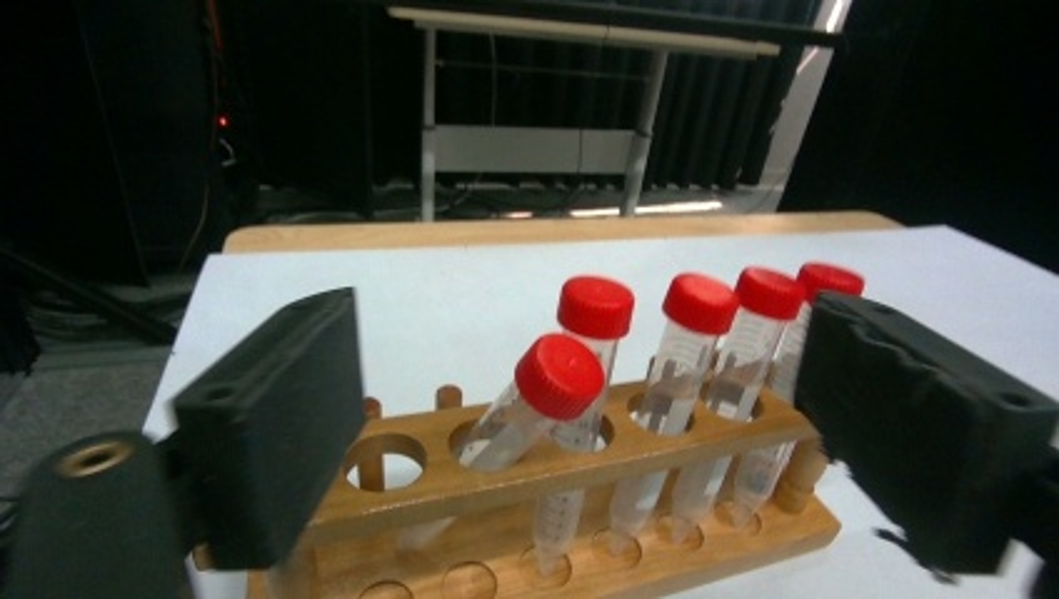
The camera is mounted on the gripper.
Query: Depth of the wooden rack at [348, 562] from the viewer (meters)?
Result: around 0.200 meters
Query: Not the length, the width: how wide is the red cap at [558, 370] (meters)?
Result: around 0.020 meters
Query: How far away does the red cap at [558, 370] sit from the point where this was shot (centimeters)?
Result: around 13.3 centimeters
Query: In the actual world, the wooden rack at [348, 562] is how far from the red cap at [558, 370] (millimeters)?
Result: around 128 millimeters
